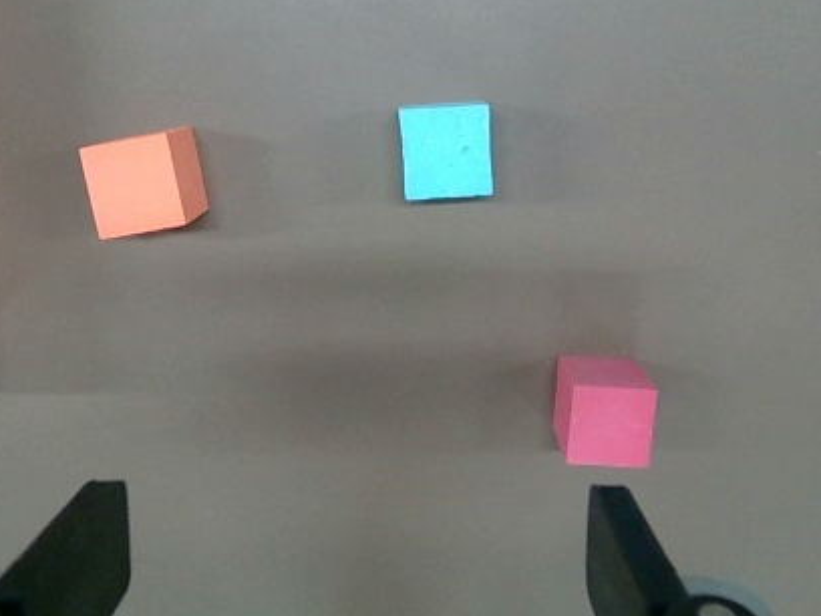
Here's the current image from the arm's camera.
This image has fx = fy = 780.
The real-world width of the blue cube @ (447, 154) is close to 56mm.
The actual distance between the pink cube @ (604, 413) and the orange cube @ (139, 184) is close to 348mm.
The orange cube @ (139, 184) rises 60mm from the table.
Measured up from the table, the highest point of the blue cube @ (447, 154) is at 59mm.
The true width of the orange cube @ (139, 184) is 74mm.
